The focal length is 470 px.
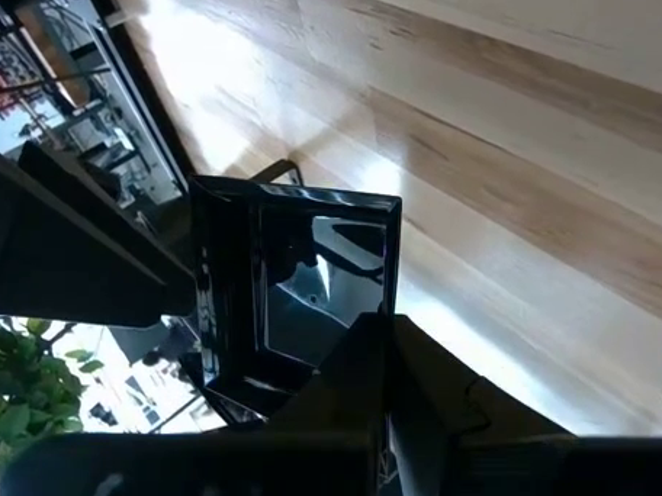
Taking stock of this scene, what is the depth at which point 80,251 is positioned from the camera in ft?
0.366

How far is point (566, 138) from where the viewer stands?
0.537 feet

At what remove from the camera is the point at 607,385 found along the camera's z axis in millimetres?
227

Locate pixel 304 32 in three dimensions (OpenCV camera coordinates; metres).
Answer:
(-0.014, -0.116, 0.254)

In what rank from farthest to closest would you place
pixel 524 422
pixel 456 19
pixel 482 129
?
pixel 482 129 → pixel 456 19 → pixel 524 422

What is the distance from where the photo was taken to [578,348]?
230mm

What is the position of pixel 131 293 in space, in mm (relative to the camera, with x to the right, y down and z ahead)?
(-48, 11, 115)

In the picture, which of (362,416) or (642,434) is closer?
(362,416)

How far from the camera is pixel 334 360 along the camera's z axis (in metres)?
0.079

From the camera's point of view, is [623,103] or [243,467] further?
[623,103]

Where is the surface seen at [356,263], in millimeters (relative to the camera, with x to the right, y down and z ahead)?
(6, 4, 109)

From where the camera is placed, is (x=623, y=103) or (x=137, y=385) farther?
(x=137, y=385)

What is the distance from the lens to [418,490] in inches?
2.96

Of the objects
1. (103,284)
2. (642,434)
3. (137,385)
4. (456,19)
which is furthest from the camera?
(137,385)

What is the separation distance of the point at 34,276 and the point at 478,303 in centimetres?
23.5

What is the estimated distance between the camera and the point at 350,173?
311 millimetres

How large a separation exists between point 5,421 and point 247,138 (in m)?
0.368

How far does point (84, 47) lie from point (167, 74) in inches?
46.35

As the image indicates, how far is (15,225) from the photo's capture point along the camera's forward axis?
4.27 inches

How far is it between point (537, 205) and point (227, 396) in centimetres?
14.4

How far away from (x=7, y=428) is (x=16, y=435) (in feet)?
0.039

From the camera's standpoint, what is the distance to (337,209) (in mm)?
106
